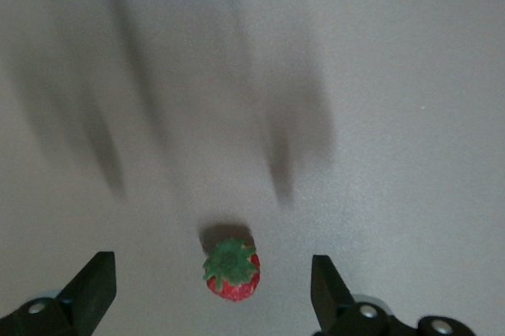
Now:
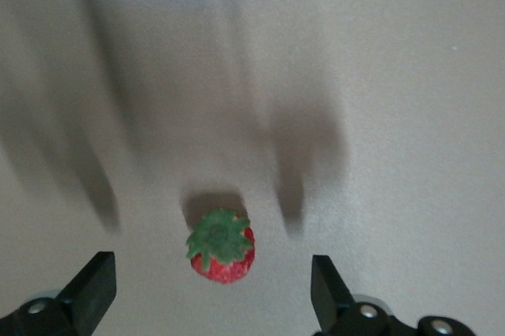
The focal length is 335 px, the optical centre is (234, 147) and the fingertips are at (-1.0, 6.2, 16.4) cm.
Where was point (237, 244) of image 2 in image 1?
[244, 269]
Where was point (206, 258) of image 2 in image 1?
[219, 280]
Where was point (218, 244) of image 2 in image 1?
[229, 268]
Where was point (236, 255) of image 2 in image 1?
[243, 278]
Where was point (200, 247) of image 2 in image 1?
[215, 271]
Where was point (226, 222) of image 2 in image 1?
[236, 249]
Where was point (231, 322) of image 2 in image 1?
[242, 335]
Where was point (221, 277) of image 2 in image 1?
[232, 295]
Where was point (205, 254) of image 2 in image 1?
[218, 277]
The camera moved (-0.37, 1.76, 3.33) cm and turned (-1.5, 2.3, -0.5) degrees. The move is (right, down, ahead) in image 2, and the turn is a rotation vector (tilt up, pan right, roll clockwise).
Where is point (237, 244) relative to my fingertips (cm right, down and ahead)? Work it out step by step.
Same point in image 1: (244, 269)
Lens distortion: small, but there's too little parallax to triangulate reliably
Depth ≈ 15.6 cm
Right of the camera = (x - centre x) · depth / focal length = (237 - 234) · 15.6 / 335 = 0.1 cm
Down from the camera = (y - centre y) · depth / focal length = (244 - 147) · 15.6 / 335 = 4.5 cm
From the fingertips = (right, down, depth) - fingertips = (0.1, 4.5, 15.6) - (-1.0, 6.2, 16.4) = (1.1, -1.7, -0.8) cm
Is that point where the fingertips would close? maybe
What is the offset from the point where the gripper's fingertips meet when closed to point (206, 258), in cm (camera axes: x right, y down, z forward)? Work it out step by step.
Same point in image 1: (219, 280)
Lens distortion: small
With the camera's turn undone = (219, 280) rotated by (1.5, -2.3, 0.5) degrees = (205, 270)
Parallax in y = 270 - 258 = 12 px
Pixels from centre = 270 - 147 = 123 px
Depth = (focal length · move down - pixels from centre · move ahead) / parallax = (335 · 1.76 - 123 · 3.33) / 12 = (589.6 - 409.59) / 12 = 180.01 / 12 = 15.0 cm
Right of the camera = (x - centre x) · depth / focal length = (206 - 234) · 15.0 / 335 = -1.3 cm
Down from the camera = (y - centre y) · depth / focal length = (258 - 147) · 15.0 / 335 = 5.0 cm
From the fingertips = (right, down, depth) - fingertips = (-1.3, 5.0, 15.0) - (-1.0, 6.2, 16.4) = (-0.3, -1.2, -1.4) cm
Is that point where the fingertips would close? maybe
